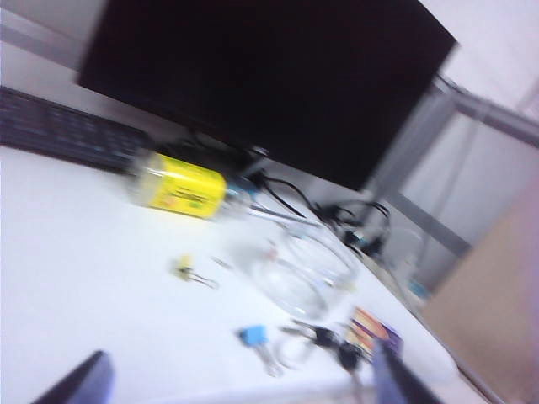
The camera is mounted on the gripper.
Prompt: the depth at the dark keyboard at <59, 130>? [inches] Round it.
Response: Maybe 18 in.

Prompt: Lateral offset direction of the dark keyboard at <59, 130> relative to the TCP: left or right?
Response: The dark keyboard at <59, 130>? left.

